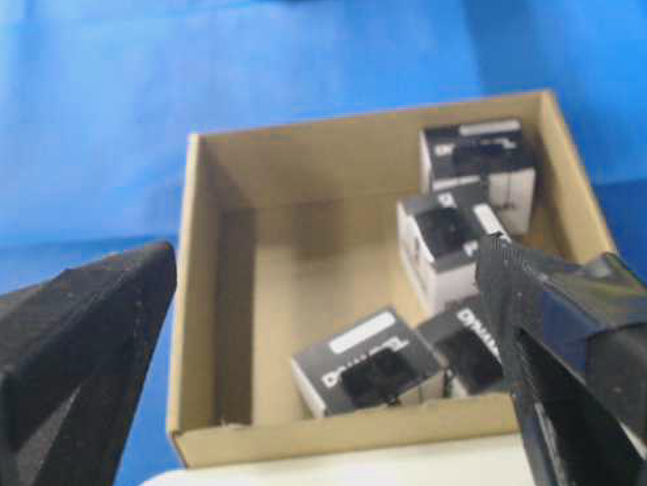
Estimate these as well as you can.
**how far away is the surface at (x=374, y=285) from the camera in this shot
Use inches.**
It's 20.0 inches away.

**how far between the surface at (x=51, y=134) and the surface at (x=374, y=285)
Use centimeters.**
About 28.7 centimeters, straight-line.

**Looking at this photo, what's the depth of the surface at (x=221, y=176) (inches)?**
It's 21.2 inches away.

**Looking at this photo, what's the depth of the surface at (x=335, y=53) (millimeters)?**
That's 669 millimeters.

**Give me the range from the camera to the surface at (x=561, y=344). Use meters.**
It's 0.119 meters away.

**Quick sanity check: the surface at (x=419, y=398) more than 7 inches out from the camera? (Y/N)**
Y.

